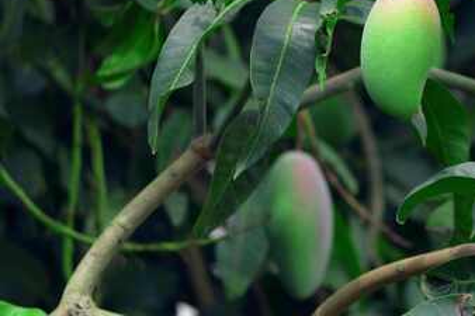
| width across the green mango at [300, 222] | 6 cm |
| depth of the green mango at [300, 222] | 216 cm |
| approx. length of the thin twig at [73, 183] | 20 cm |
| the thin twig at [73, 183] z distance from camera | 239 cm |
